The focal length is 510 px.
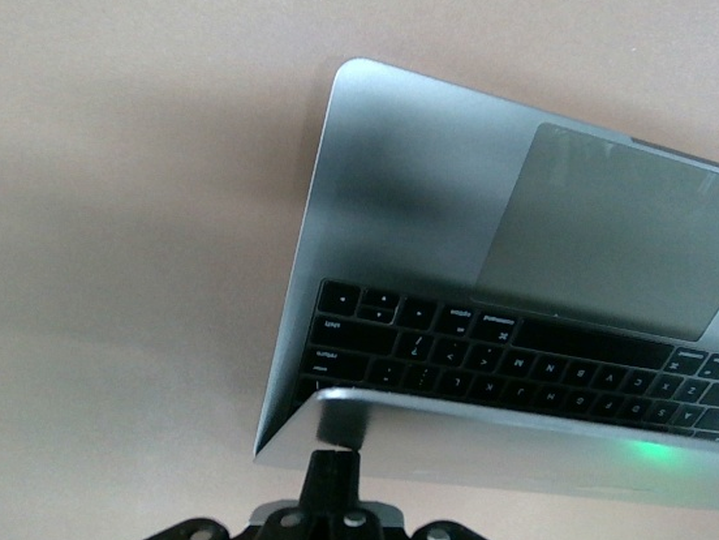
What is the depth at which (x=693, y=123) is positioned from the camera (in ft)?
0.71

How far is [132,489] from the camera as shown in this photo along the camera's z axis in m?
0.28

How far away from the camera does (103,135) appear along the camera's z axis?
197 mm

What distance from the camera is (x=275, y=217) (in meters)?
0.22

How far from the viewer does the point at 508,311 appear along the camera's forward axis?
246 millimetres

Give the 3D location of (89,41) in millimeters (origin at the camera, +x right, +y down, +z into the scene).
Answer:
(-96, -81, 182)

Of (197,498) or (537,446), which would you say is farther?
(197,498)

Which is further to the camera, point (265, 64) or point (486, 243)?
point (486, 243)

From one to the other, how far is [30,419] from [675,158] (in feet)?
1.09

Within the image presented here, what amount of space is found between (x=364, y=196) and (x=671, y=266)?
0.517 ft

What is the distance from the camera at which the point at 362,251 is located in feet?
0.73

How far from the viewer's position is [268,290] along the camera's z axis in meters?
0.23

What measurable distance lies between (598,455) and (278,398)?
151mm

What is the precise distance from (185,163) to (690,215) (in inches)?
8.95

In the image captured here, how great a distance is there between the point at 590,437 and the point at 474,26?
15.2 centimetres

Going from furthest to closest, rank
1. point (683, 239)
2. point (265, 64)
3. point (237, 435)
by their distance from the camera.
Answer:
point (237, 435)
point (683, 239)
point (265, 64)

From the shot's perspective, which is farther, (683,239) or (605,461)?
(683,239)

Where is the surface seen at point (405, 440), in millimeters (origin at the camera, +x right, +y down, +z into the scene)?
(16, 57, 167)

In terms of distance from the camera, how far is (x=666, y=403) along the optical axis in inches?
11.29

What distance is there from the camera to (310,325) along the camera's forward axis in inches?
9.40

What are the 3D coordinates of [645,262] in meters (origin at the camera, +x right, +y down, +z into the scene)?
(0.139, -0.003, 0.242)

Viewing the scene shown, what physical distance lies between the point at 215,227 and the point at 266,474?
0.15 m

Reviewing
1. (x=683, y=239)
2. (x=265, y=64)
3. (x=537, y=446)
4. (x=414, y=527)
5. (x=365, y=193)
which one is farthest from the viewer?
(x=414, y=527)
